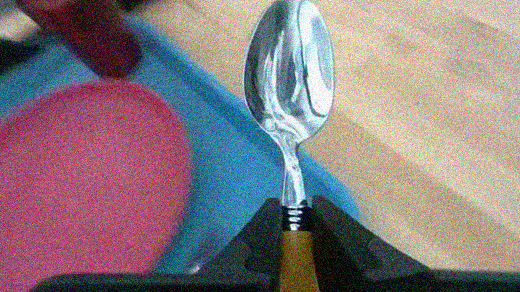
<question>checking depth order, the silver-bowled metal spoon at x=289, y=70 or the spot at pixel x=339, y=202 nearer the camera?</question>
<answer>the silver-bowled metal spoon at x=289, y=70</answer>
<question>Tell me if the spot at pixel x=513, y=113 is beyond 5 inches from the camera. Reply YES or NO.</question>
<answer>YES</answer>
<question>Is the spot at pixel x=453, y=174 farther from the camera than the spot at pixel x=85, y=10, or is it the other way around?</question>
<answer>the spot at pixel x=85, y=10</answer>
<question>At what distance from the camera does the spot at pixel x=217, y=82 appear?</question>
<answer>13.3 inches</answer>
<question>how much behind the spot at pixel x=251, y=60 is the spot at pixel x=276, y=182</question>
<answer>6.2 inches</answer>
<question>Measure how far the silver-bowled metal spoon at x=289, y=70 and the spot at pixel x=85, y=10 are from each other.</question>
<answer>10.9 inches</answer>
